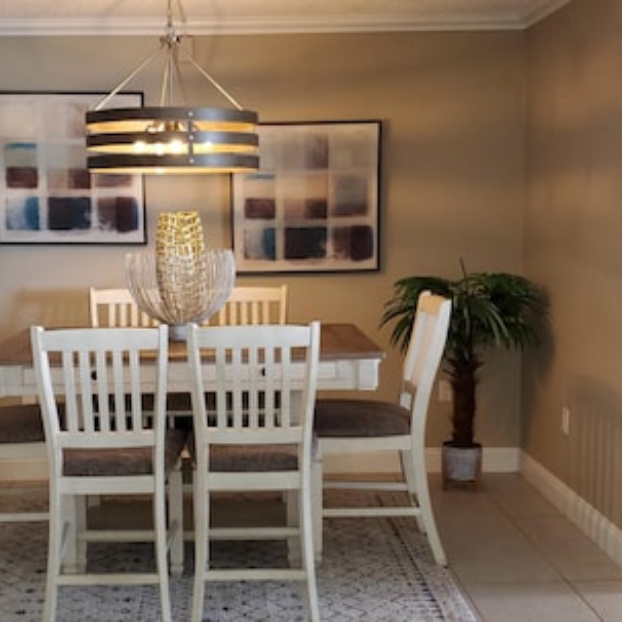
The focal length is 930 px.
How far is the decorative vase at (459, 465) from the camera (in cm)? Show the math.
Opposite edges: (461, 446), (461, 487)
Real size ~ 19.3 cm
Apparent size = 487 - 446 = 41 px
Distance = focal length * real size / apparent size = 930 * 19.3 / 41 = 437.8 cm
